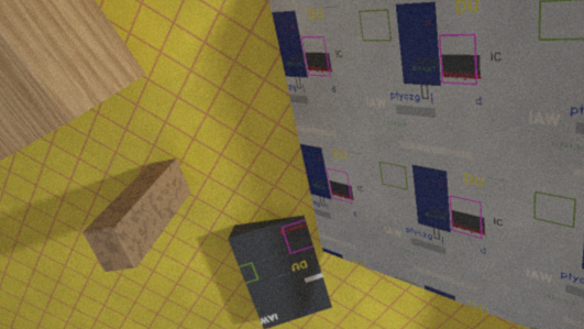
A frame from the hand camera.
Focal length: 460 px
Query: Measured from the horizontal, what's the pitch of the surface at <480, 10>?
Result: around 32 degrees
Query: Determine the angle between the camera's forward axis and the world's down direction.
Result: around 30 degrees
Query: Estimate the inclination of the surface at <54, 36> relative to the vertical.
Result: around 0 degrees
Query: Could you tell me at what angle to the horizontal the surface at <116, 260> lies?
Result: around 0 degrees
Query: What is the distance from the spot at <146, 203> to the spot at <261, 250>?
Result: around 8.3 cm
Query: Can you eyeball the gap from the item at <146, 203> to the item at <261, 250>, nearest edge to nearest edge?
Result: around 3.5 cm
